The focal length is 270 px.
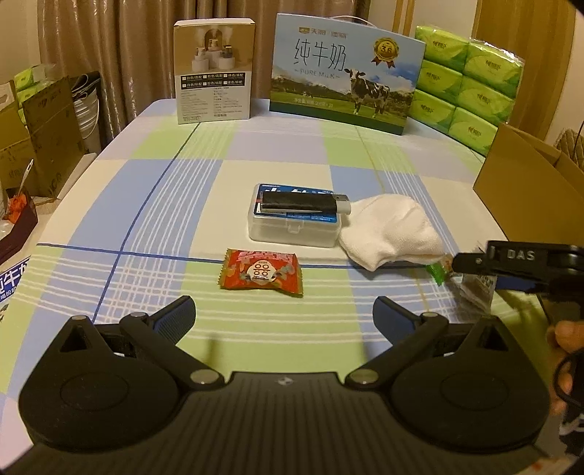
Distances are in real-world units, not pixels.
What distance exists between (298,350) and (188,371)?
0.14m

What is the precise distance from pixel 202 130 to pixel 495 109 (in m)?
0.59

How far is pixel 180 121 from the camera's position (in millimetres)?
424

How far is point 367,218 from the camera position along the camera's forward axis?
247 mm

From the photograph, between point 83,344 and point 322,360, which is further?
point 322,360

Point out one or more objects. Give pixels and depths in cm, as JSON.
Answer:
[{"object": "white cloth", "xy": [390, 230], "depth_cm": 22.5}, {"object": "red snack packet", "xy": [261, 273], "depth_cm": 21.5}, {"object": "milk carton box", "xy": [345, 73], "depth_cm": 42.0}, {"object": "white product box", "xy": [214, 71], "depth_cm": 37.8}]

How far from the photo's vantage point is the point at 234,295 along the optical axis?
21.1 centimetres

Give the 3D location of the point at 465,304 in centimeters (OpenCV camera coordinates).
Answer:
(17.6, 7.0, 21.7)

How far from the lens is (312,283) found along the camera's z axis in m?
0.23

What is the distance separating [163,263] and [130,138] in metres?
0.29

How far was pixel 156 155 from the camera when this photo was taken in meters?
0.35

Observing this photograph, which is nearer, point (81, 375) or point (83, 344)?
point (81, 375)

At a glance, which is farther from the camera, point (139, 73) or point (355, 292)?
point (139, 73)

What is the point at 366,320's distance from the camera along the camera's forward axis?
0.670ft

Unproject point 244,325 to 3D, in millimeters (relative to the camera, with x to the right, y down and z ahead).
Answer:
(-31, 69, 193)

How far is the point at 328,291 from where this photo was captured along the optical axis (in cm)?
22.3

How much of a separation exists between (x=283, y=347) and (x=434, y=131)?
1.944 ft

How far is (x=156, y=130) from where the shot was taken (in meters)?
0.41
